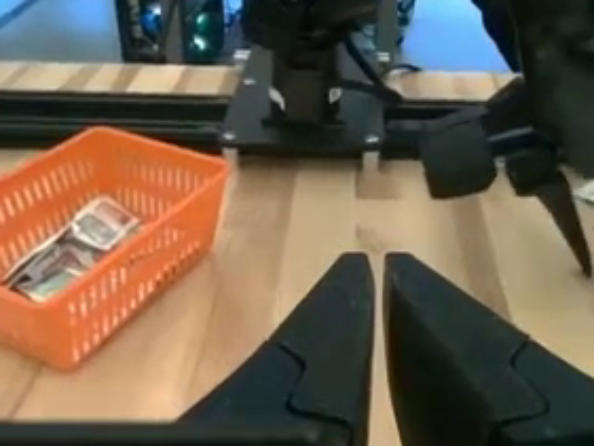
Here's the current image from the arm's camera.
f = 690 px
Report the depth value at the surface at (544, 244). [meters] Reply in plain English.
The camera sees the surface at (544, 244) at a depth of 0.450 meters.
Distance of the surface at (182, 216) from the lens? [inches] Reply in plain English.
From where the picture was taken, the surface at (182, 216) is about 15.8 inches away.
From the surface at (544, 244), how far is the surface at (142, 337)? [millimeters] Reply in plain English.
From the surface at (544, 244) to the surface at (142, 337) it is 261 millimeters.
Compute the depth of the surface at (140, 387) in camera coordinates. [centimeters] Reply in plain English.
The camera sees the surface at (140, 387) at a depth of 35.4 centimeters.
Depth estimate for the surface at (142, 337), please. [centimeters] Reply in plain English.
The camera is separated from the surface at (142, 337) by 38.5 centimeters.
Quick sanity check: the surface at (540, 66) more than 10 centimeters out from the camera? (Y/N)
Y
